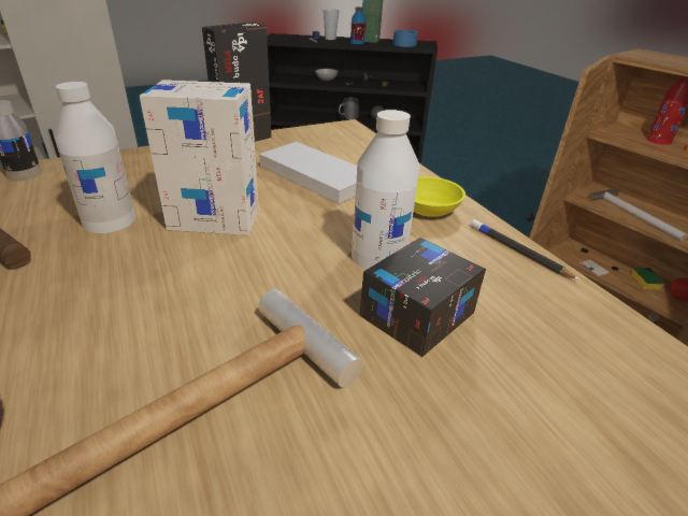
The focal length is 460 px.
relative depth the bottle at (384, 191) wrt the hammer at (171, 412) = 12.9 centimetres
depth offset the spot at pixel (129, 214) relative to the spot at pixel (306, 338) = 17.1 centimetres
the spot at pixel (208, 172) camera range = 50.1 centimetres
